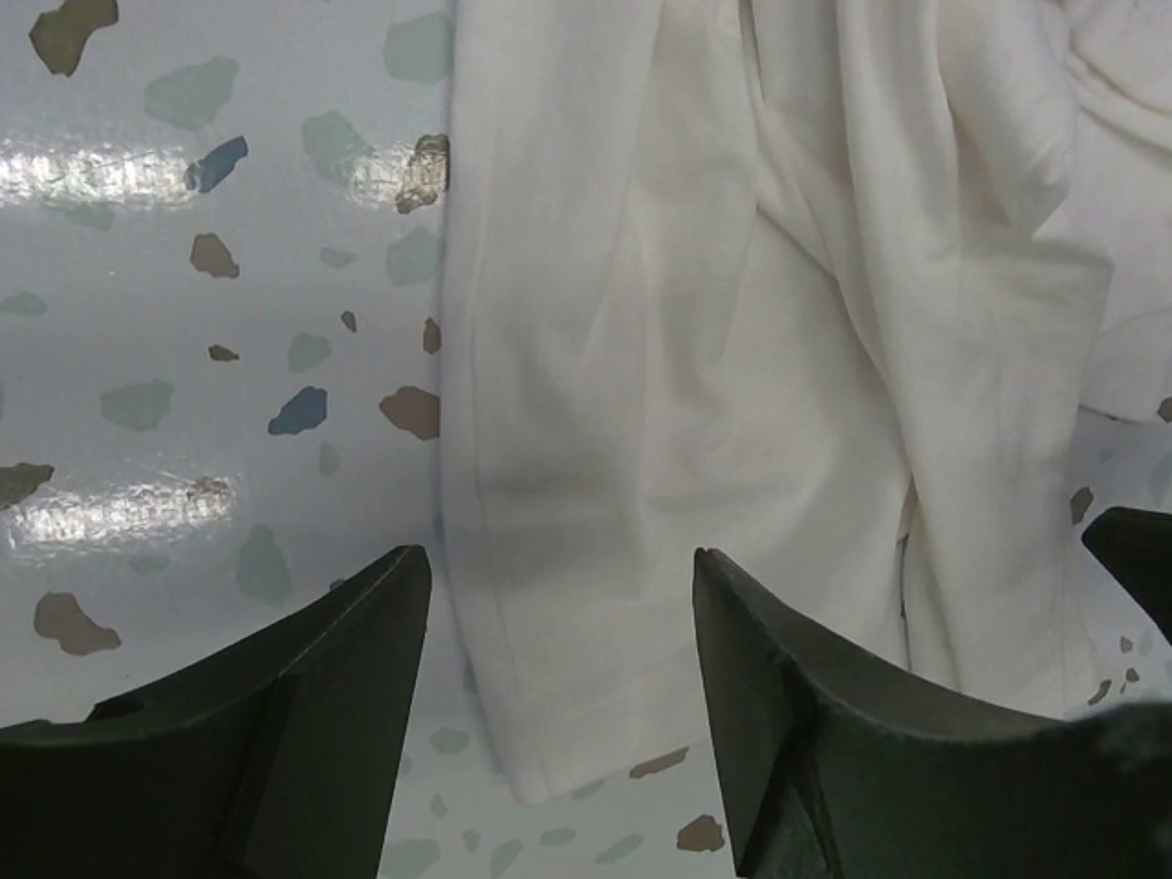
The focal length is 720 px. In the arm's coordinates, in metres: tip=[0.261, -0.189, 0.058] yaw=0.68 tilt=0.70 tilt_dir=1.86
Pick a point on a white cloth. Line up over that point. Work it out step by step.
White cloth: at (788, 293)
Where the gripper would land: (509, 499)
Offset right in the image ≈ 0.084 m
Offset up in the image ≈ 0.056 m
Image right, in the arm's axes = (cos(yaw), sin(yaw)) = (cos(0.68), sin(0.68)) = (0.778, 0.629)
Image up, in the arm's axes = (-sin(yaw), cos(yaw)) = (-0.629, 0.778)
Move = offset right × image right + offset up × image up = 0.084 × (0.778, 0.629) + 0.056 × (-0.629, 0.778) = (0.030, 0.096) m
Target = tip + move = (0.261, -0.189) + (0.030, 0.096) = (0.291, -0.093) m
Distance to move = √(0.030² + 0.096²) = 0.101 m
Lined up before moving (within 0.02 m)? 0.101 ≥ 0.02, so no
